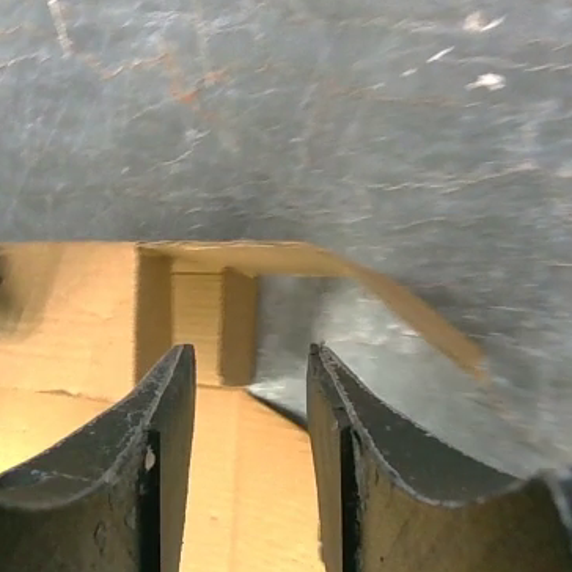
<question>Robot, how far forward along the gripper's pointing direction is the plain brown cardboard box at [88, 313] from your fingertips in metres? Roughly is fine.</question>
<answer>0.04 m.</answer>
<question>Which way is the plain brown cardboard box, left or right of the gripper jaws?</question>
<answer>Left.</answer>
